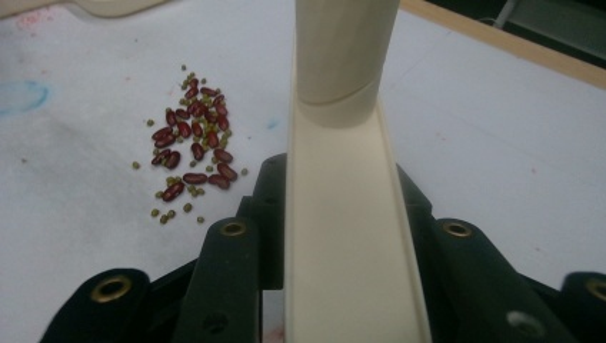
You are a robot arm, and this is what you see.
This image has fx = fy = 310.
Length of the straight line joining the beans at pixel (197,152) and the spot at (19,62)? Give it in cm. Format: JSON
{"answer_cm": 20.3}

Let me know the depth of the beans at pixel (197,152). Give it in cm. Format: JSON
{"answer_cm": 22.4}

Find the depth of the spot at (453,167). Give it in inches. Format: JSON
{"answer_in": 9.4}

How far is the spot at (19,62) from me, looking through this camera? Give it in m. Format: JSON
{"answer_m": 0.276}

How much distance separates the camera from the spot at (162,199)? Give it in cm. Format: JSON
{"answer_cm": 20.1}

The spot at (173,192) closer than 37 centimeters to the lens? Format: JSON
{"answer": true}

